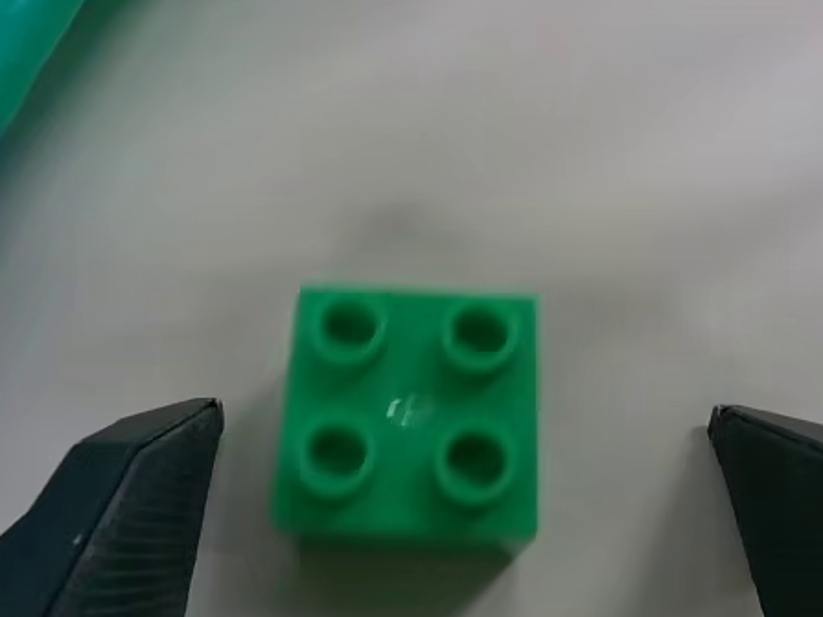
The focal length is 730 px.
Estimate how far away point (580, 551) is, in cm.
10.5
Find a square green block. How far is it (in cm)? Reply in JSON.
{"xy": [407, 446], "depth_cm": 9.1}
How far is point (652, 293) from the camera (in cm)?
11.6
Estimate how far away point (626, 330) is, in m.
0.114
